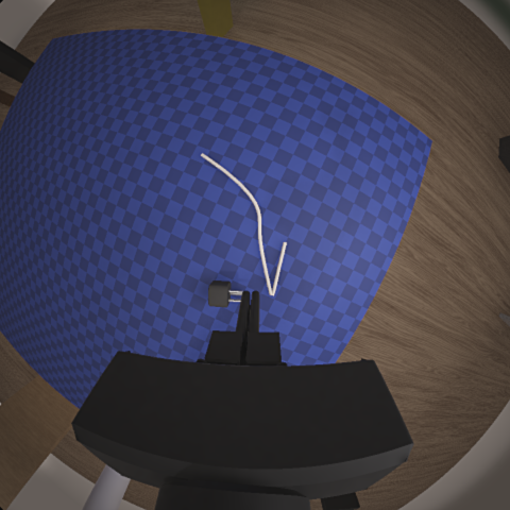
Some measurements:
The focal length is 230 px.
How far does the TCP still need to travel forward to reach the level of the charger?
10.0 cm.
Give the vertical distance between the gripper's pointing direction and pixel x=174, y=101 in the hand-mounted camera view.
Up: 22.2 cm.
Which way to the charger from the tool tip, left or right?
Left.
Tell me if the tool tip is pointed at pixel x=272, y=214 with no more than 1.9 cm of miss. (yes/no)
No.
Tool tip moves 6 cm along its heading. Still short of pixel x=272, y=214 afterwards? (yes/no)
Yes.
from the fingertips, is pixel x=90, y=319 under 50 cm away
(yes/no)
Yes.
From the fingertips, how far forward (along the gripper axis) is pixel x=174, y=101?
19.8 cm.
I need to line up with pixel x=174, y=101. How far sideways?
Left: 13.0 cm.
